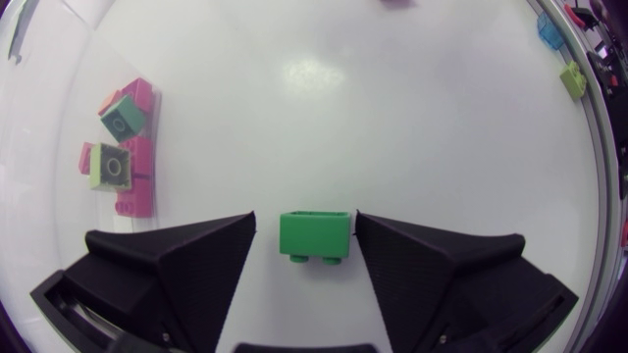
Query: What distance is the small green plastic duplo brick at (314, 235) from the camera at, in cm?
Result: Maybe 9.4 centimetres.
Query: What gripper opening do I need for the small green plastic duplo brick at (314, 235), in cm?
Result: Roughly 2.0 centimetres.
